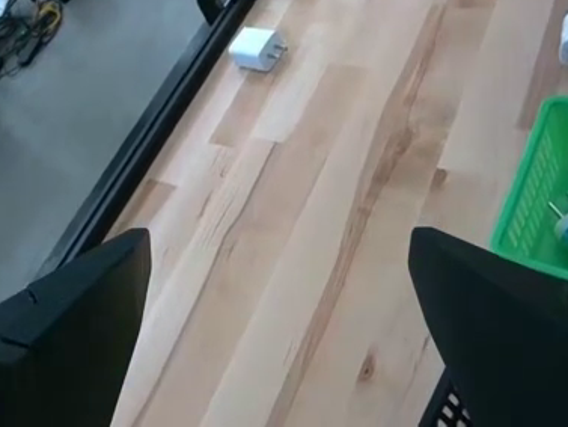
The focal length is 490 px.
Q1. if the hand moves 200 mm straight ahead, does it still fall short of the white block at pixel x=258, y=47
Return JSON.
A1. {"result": true}

